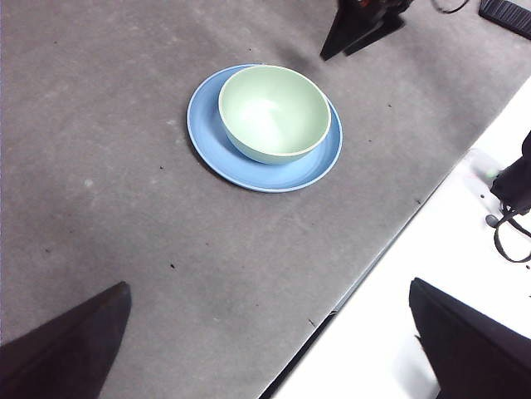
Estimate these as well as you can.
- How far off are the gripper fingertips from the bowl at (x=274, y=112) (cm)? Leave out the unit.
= 40.3
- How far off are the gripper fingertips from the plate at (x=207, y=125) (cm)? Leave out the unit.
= 38.1
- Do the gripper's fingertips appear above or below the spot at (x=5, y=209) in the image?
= below
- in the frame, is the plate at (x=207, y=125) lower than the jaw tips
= no
